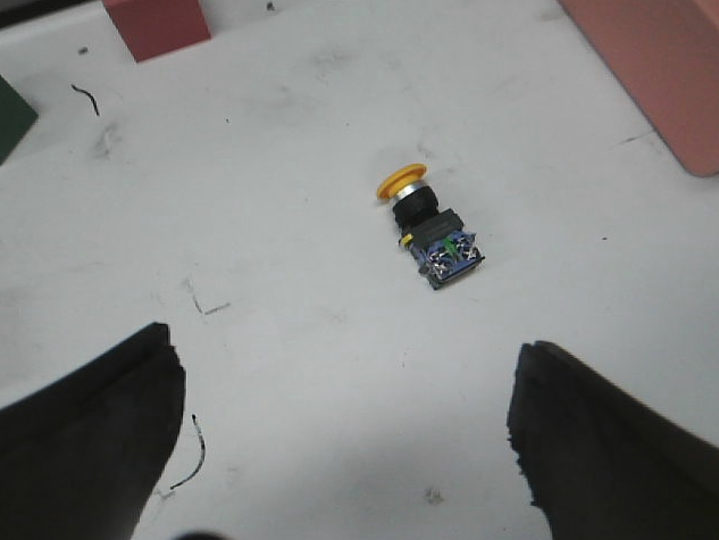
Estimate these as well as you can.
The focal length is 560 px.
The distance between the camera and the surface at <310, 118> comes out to 400 mm.
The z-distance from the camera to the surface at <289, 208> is 379 mm.
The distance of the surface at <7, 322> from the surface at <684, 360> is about 422 mm.
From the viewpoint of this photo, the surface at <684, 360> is 349 mm away.
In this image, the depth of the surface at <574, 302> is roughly 360 mm.
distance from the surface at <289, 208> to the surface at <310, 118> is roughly 72 mm
